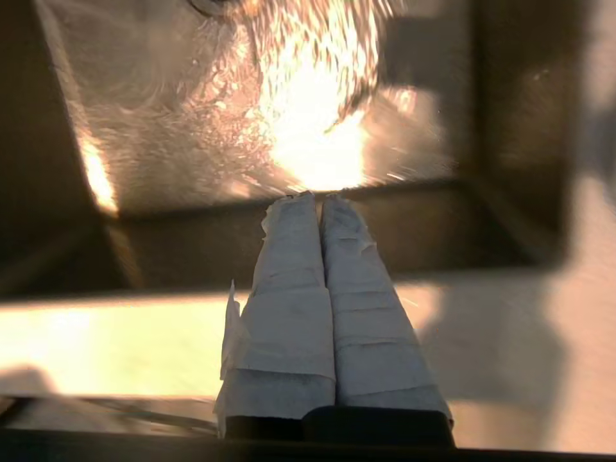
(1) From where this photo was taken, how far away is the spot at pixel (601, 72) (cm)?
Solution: I'd estimate 24.2 cm.
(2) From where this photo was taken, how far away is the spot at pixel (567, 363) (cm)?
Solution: I'd estimate 29.4 cm.
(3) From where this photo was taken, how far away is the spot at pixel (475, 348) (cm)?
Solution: I'd estimate 30.0 cm.
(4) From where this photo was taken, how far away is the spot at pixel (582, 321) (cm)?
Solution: I'd estimate 28.5 cm.
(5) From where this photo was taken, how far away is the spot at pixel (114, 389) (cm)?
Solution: I'd estimate 37.2 cm.
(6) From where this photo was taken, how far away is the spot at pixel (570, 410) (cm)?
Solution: I'd estimate 30.3 cm.
